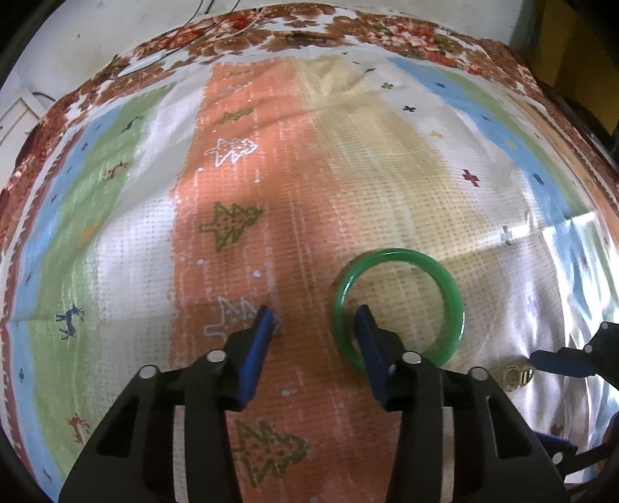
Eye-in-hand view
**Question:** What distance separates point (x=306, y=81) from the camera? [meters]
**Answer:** ~0.241 meters

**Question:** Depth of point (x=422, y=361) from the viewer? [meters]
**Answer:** ~0.071 meters

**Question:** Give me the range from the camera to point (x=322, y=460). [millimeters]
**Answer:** ~82 millimeters

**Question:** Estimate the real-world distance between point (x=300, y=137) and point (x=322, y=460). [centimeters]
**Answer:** ~22.2 centimeters

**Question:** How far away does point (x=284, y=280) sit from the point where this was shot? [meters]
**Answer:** ~0.127 meters

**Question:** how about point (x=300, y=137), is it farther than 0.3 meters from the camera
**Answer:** no

